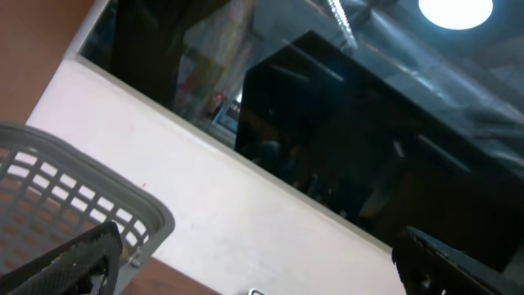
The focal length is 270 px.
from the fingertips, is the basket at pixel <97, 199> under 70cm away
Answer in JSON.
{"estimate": true}
